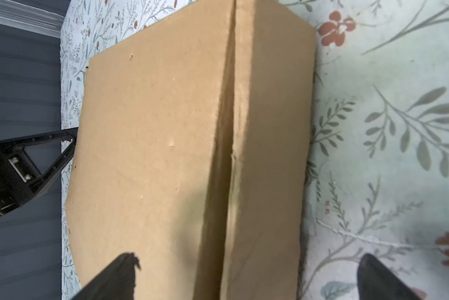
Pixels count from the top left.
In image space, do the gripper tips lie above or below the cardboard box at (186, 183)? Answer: Below.
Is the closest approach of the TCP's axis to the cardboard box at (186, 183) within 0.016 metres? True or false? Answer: False.
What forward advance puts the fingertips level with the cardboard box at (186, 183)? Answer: Approximately 2.4 centimetres.
